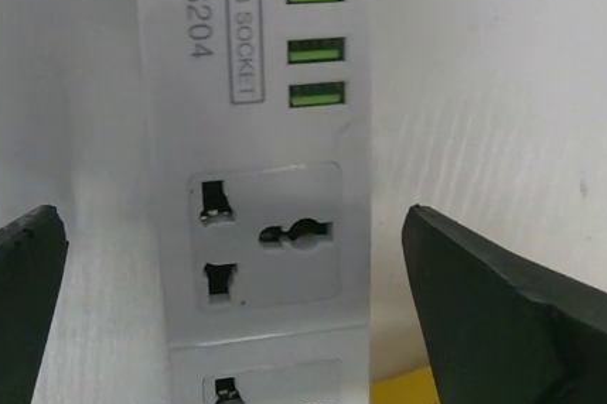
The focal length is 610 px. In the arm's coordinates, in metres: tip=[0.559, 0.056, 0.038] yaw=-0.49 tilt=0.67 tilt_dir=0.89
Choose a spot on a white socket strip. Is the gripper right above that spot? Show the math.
White socket strip: at (265, 192)
Where the gripper would land: (236, 215)
Offset right in the image: about 0.004 m
Offset up in the image: about 0.011 m
Image right, in the arm's axes = (cos(yaw), sin(yaw)) = (cos(-0.49), sin(-0.49)) = (0.882, -0.471)
Image up, in the arm's axes = (-sin(yaw), cos(yaw)) = (0.471, 0.882)
Move = offset right * image right + offset up * image up = 0.004 * (0.882, -0.471) + 0.011 * (0.471, 0.882) = (0.009, 0.008) m
Goal = tip + move = (0.559, 0.056) + (0.009, 0.008) = (0.568, 0.064) m
Length of the move = sqrt(0.009^2 + 0.008^2) = 0.012 m
Lined up (within 0.02 m)? 0.012 < 0.02, so yes
